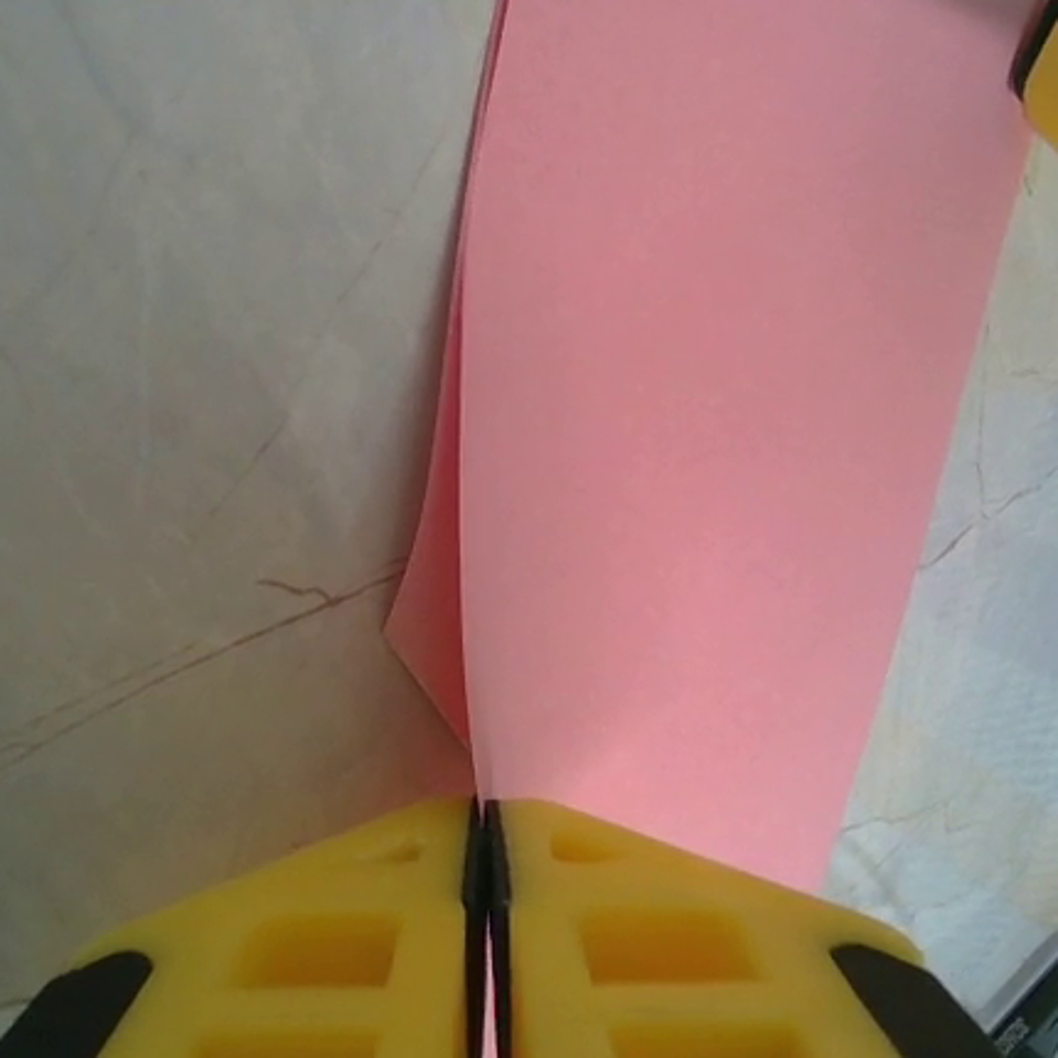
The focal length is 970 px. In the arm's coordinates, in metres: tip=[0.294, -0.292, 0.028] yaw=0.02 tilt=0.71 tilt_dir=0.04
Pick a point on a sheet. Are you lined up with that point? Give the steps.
Sheet: at (741, 377)
Going straight down, the gripper lands at: (425, 793)
Error right in the picture ≈ 0.043 m
Error up in the picture ≈ 0.036 m
Picture right, in the arm's axes = (cos(yaw), sin(yaw)) = (cos(0.02), sin(0.02)) = (1.000, 0.020)
Picture up, in the arm's axes = (-sin(yaw), cos(yaw)) = (-0.020, 1.000)
Move = error right × picture right + error up × picture up = 0.043 × (1.000, 0.020) + 0.036 × (-0.020, 1.000) = (0.042, 0.037) m
Goal = tip + move = (0.294, -0.292) + (0.042, 0.037) = (0.336, -0.255) m
Distance to move = √(0.042² + 0.037²) = 0.056 m
Lined up (within 0.02 m)? 0.056 ≥ 0.02, so no
